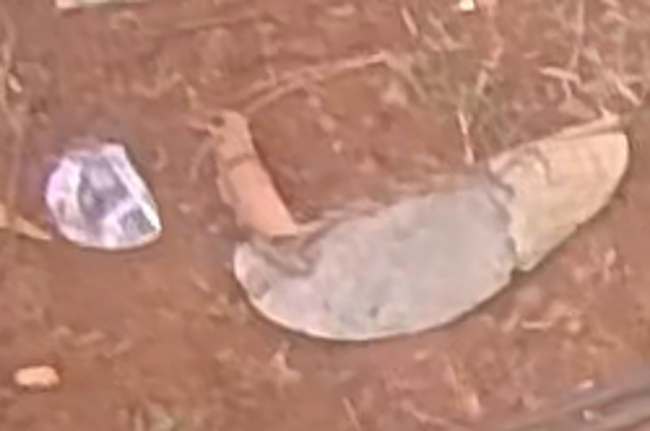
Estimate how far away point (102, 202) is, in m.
0.701
